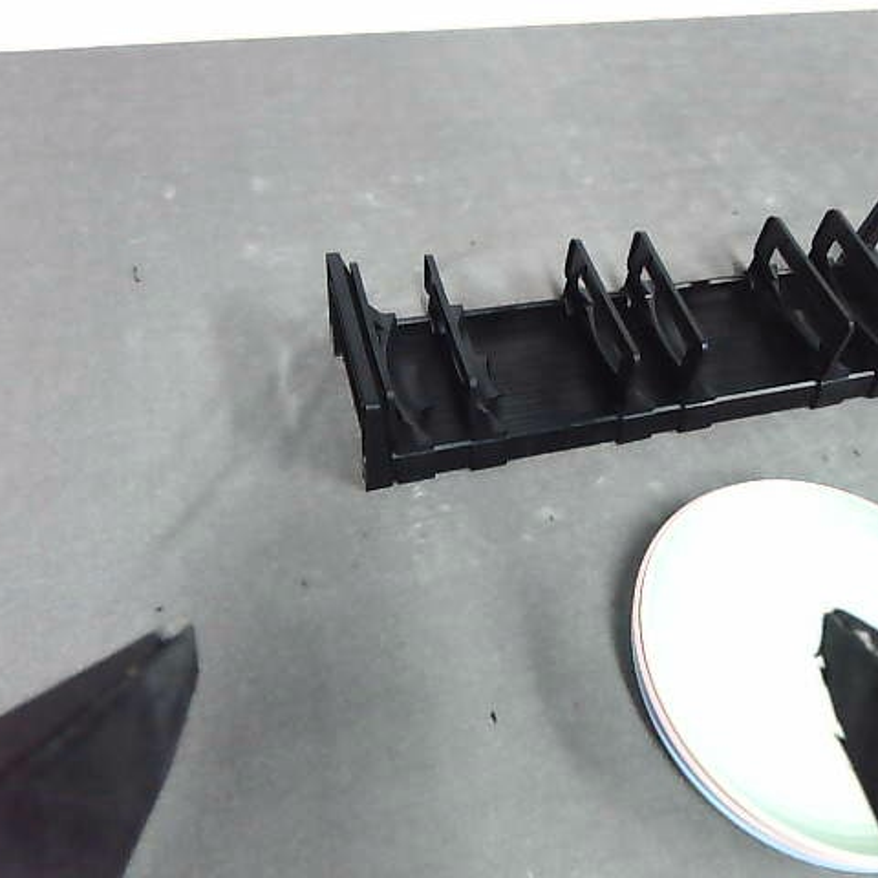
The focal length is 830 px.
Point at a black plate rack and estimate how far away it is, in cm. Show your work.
Location: (438, 403)
Endpoints: (642, 233), (678, 428)
Span in pixels = sqrt((678 - 642)**2 + (428 - 233)**2) = 198 px
Actual span ~ 13.1 cm
Depth = focal length * actual span / span in pixels = 830 * 13.1 / 198 = 54.9 cm
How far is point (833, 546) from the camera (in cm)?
48.6
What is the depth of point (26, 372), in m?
0.505
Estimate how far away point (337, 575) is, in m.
0.455
